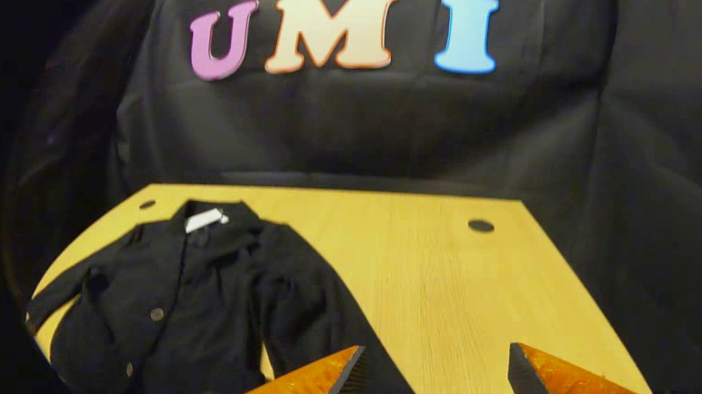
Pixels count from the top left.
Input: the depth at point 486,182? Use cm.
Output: 84.9
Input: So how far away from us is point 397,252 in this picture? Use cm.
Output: 44.7
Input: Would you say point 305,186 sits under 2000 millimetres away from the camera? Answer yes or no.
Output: Yes.
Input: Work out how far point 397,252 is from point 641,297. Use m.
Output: 0.693
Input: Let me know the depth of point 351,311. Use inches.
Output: 13.0
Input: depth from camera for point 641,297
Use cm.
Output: 45.9
